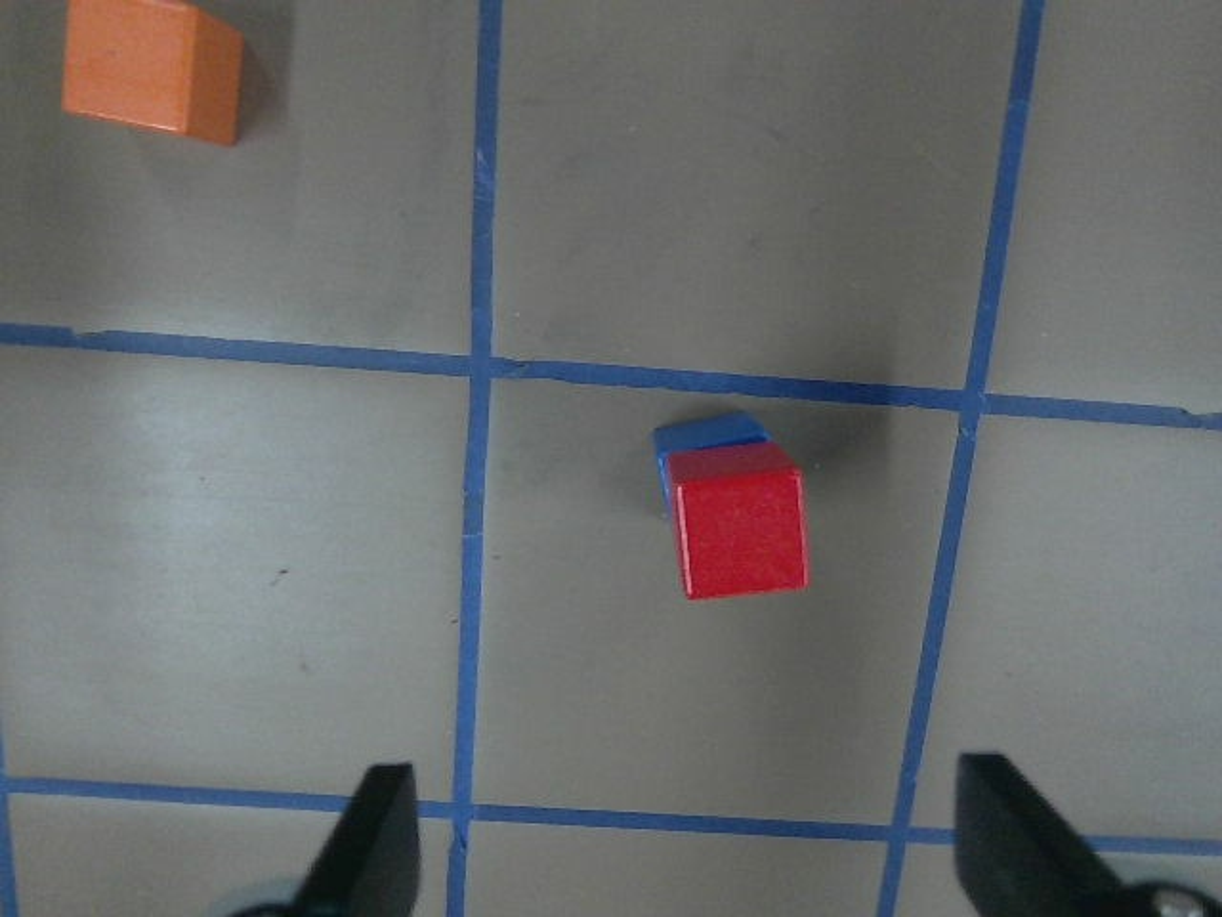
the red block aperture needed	2 inches
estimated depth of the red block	13 inches
